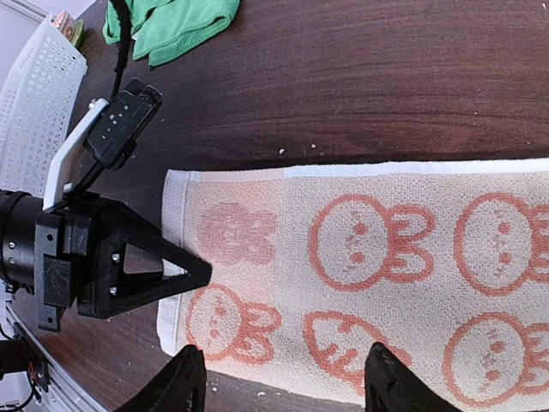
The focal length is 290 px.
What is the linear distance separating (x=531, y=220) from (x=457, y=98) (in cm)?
8.1

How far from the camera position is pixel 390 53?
162 mm

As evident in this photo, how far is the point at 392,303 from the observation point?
13.3 centimetres

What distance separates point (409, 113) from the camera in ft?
0.502

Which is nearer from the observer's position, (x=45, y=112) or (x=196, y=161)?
(x=196, y=161)

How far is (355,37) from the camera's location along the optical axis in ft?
0.573

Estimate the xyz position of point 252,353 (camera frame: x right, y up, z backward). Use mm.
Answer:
(-16, -91, -163)

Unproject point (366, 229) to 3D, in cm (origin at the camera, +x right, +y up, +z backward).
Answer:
(4.5, -1.3, -14.5)

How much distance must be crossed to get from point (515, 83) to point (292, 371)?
0.714ft

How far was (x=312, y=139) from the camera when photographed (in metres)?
0.178

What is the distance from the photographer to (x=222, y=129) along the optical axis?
8.28 inches

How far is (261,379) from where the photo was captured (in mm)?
164

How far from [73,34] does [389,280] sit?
0.638m

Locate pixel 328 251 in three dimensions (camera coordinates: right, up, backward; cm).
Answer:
(2.6, -2.5, -15.2)

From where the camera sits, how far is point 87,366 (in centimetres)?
26.2

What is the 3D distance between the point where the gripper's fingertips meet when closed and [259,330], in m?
0.074

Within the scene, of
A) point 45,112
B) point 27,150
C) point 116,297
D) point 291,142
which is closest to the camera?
point 116,297

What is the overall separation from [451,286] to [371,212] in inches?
2.24

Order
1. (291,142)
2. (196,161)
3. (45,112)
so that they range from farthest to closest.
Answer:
(45,112) → (196,161) → (291,142)

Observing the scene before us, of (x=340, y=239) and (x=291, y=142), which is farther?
(x=291, y=142)

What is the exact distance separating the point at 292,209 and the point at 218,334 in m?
0.096

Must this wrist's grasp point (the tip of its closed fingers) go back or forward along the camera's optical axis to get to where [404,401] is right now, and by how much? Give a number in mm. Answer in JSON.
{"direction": "back", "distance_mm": 34}

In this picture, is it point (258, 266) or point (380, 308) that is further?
point (258, 266)

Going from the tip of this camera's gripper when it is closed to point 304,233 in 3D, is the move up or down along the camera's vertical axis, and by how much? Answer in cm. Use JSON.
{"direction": "up", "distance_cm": 3.8}

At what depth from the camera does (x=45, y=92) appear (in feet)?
0.943

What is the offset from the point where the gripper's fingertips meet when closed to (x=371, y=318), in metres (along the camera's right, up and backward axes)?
(0.046, -0.004, -0.044)

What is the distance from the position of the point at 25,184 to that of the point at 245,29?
31.9cm
